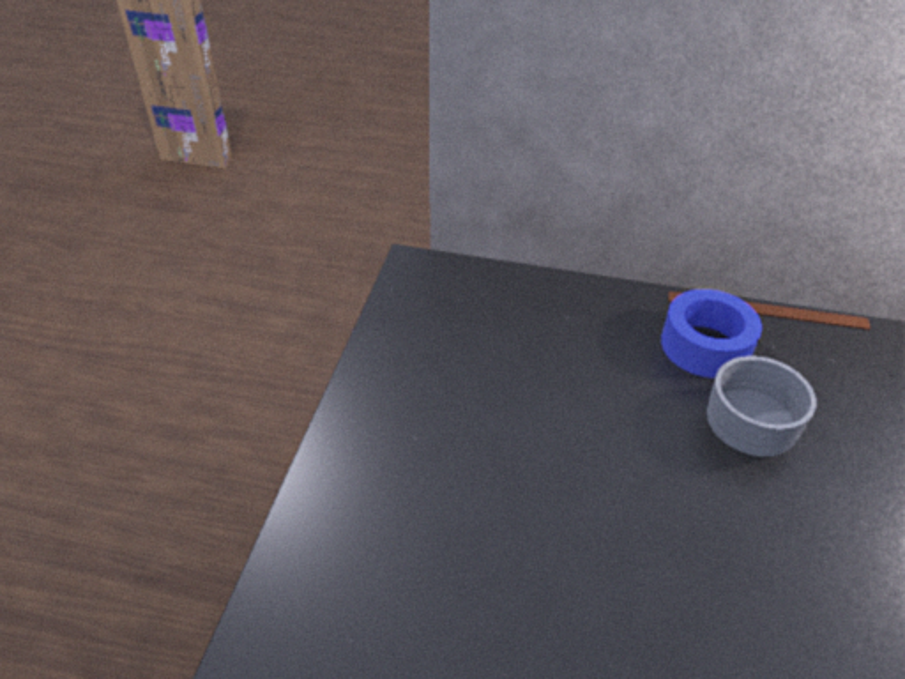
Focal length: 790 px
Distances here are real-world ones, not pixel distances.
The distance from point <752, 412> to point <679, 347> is 11.6 cm.
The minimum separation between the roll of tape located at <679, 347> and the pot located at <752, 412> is 1.7 cm.
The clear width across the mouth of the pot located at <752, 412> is 10.1 cm.
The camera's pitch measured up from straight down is 46°.
